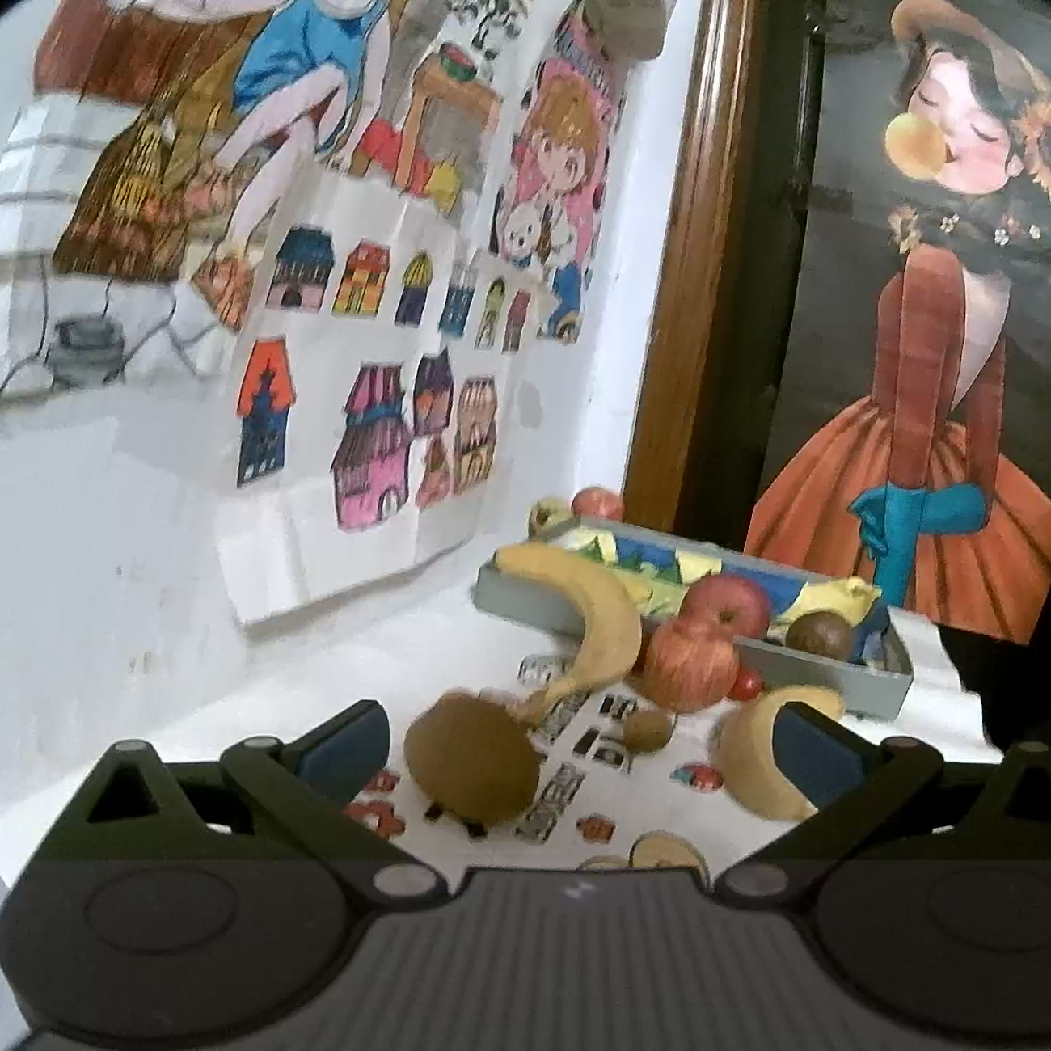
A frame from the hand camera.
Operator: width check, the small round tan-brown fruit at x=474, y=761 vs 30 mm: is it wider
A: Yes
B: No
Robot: A: Yes
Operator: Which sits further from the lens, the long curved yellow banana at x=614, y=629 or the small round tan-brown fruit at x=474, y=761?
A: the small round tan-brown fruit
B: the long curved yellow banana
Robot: B: the long curved yellow banana
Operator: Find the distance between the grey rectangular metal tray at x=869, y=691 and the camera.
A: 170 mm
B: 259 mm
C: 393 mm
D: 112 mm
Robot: C: 393 mm
